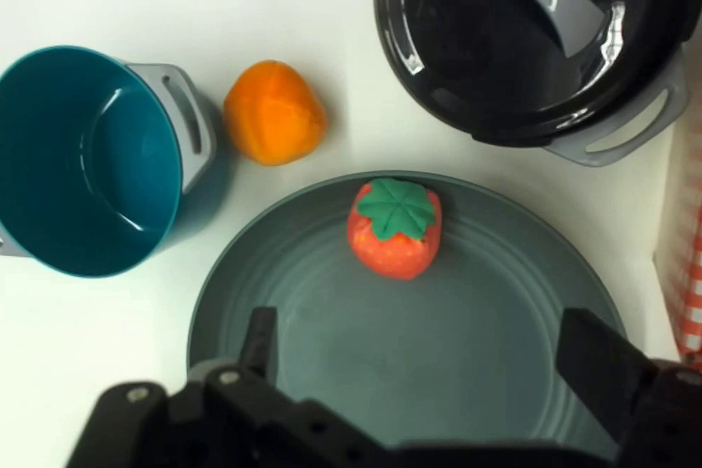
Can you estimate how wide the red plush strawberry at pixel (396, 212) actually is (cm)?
The real width of the red plush strawberry at pixel (396, 212) is roughly 4.7 cm.

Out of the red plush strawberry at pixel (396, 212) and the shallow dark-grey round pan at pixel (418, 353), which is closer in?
Comparing the red plush strawberry at pixel (396, 212) with the shallow dark-grey round pan at pixel (418, 353), the nearer to the camera is the red plush strawberry.

